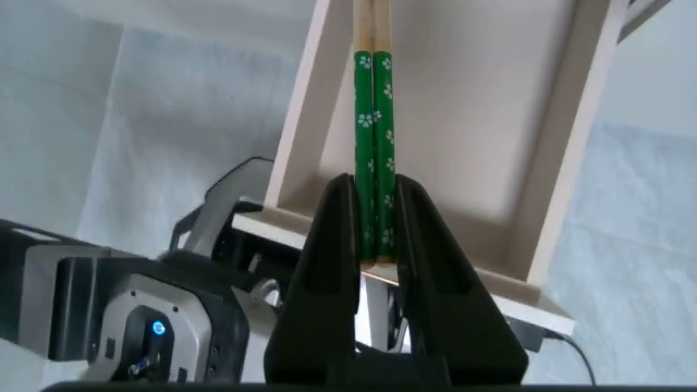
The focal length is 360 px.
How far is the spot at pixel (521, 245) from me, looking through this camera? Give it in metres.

0.454 m

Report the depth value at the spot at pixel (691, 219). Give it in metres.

0.739 m

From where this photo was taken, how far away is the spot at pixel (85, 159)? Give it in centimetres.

112.0 cm

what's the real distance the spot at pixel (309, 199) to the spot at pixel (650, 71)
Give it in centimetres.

49.0 cm

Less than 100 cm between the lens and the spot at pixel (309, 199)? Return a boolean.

true

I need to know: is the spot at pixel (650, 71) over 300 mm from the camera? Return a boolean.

true

